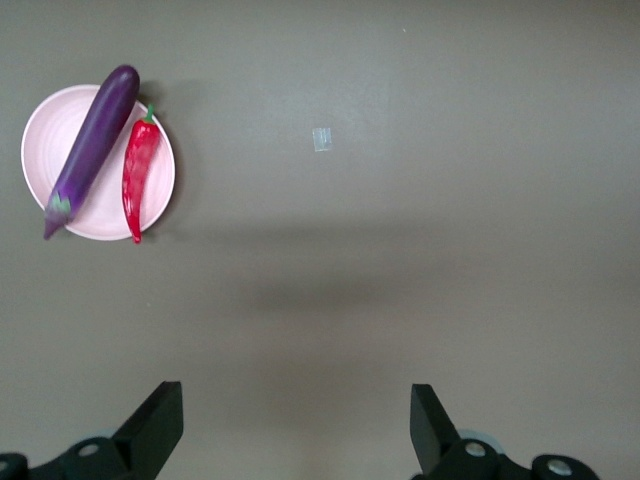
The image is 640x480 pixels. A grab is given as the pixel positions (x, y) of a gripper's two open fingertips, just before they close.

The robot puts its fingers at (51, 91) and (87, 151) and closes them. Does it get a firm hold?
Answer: No

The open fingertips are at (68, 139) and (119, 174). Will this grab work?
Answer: Yes

